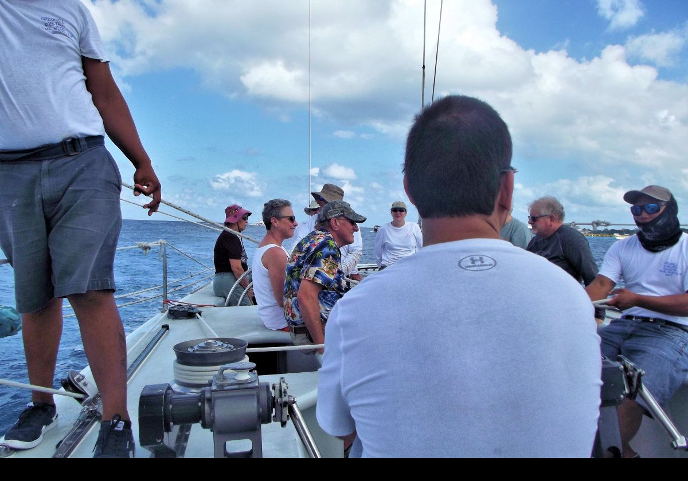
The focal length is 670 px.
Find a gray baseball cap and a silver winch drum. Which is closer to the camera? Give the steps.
Gray baseball cap: pixel (339, 212), depth ~ 324.5 cm
Silver winch drum: pixel (204, 361), depth ~ 199.8 cm
Comparison: 199.8 < 324.5
Answer: silver winch drum
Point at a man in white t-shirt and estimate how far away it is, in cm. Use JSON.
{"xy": [462, 319], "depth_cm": 133.7}
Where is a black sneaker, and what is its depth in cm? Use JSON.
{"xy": [114, 439], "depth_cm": 182.8}
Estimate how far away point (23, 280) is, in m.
1.95
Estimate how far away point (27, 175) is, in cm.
191.7
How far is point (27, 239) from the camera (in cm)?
192.5
